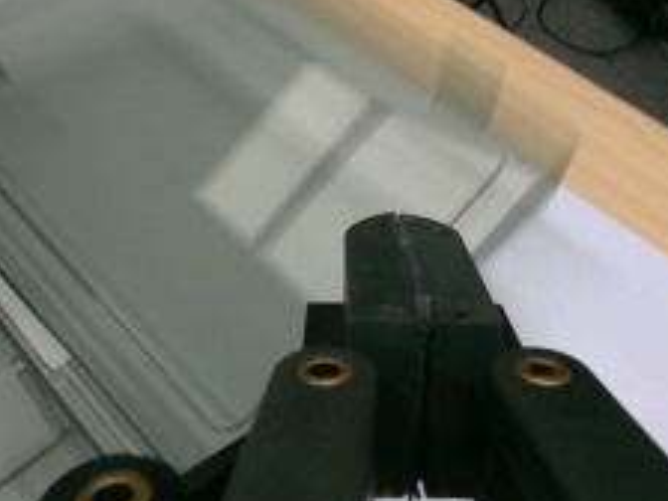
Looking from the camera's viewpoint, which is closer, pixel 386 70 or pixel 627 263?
pixel 627 263

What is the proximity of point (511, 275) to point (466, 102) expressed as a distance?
0.374ft

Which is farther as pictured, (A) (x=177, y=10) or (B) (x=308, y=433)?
(A) (x=177, y=10)

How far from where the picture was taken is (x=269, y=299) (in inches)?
8.00

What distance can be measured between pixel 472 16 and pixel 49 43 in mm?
215

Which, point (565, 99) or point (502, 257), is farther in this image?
point (565, 99)

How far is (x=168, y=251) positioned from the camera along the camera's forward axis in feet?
0.690

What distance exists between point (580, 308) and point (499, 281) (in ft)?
0.091

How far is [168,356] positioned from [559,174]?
18.5 centimetres

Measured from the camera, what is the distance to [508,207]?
23.9 cm

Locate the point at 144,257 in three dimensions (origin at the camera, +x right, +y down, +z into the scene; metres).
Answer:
(-0.060, 0.002, 0.209)

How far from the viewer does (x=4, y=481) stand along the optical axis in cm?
16.5

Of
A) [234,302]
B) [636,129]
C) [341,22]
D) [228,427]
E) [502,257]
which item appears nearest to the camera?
[228,427]

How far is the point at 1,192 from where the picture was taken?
8.68 inches

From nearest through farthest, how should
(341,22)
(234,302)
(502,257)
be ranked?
(234,302) < (502,257) < (341,22)

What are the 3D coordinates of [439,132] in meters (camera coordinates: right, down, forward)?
(0.043, -0.048, 0.261)

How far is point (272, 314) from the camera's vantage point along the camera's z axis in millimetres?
200

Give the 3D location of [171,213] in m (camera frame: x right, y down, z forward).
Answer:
(-0.055, -0.013, 0.220)

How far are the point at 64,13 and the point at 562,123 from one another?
9.14 inches

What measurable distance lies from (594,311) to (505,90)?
0.139 m

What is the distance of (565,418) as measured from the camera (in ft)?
0.206

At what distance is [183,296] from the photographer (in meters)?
0.201

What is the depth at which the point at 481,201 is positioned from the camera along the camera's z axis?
240 millimetres
